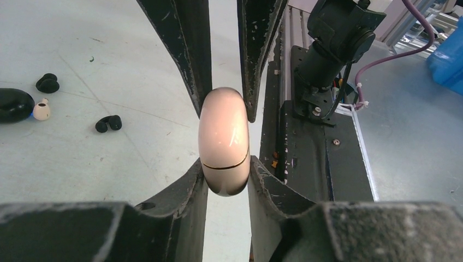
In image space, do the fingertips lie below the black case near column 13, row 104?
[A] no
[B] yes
B
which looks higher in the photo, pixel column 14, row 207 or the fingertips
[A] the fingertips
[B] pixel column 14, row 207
A
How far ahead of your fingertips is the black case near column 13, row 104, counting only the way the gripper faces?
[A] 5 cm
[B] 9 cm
B
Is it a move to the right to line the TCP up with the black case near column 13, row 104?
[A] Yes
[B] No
B
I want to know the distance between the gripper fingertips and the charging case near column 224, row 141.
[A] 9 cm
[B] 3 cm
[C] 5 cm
C
